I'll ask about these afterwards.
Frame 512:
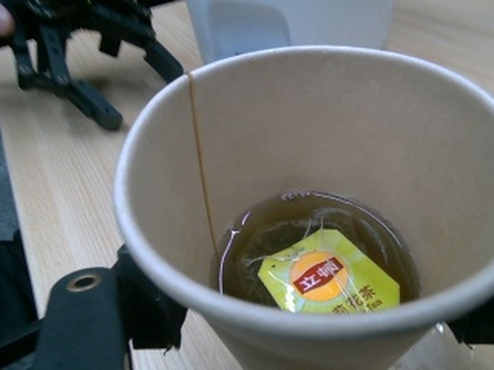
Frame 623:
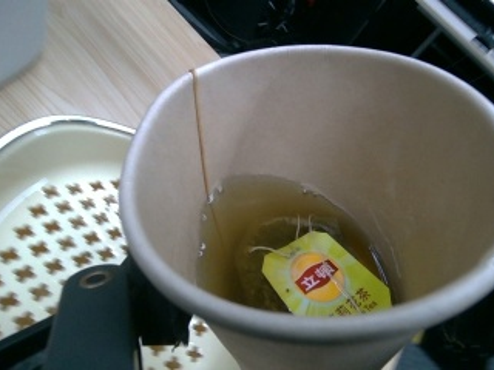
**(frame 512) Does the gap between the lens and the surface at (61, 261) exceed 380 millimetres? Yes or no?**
No.

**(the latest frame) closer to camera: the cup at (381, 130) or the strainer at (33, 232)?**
Going with the cup.

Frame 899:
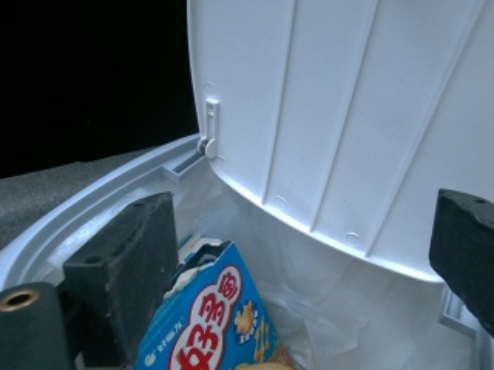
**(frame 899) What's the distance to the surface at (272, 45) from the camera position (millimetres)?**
Looks like 151 millimetres.

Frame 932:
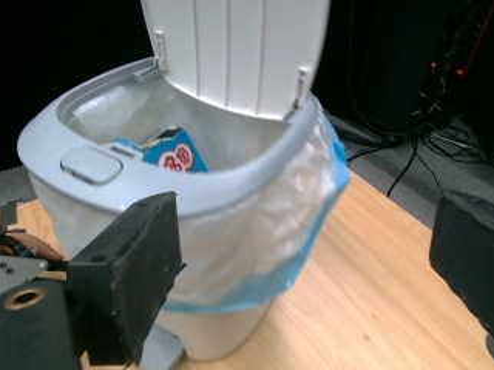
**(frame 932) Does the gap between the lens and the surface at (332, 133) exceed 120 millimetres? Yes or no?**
Yes.

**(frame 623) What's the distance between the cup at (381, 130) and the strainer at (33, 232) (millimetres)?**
I'd say 161 millimetres.

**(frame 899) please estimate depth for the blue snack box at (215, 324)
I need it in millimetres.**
The camera is 208 millimetres from the blue snack box at (215, 324).

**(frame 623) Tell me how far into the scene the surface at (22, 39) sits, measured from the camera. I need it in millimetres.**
317 millimetres, roughly.

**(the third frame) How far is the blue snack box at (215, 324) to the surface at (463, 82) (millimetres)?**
I'd say 182 millimetres.

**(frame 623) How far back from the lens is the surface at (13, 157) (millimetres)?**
163 millimetres.

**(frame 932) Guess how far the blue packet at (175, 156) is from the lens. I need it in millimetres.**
I'd estimate 340 millimetres.

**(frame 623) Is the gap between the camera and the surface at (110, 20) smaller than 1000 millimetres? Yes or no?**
Yes.

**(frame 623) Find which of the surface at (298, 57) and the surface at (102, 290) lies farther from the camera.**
The farther one is the surface at (298, 57).

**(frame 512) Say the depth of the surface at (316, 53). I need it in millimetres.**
95 millimetres or so.

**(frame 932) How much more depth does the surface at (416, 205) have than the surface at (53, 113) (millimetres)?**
Looks like 1173 millimetres.

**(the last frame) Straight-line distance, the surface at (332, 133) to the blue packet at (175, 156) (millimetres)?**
approx 157 millimetres

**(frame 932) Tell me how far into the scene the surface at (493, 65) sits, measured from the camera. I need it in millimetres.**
I'd say 1542 millimetres.

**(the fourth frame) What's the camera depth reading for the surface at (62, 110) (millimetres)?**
Its depth is about 267 millimetres.

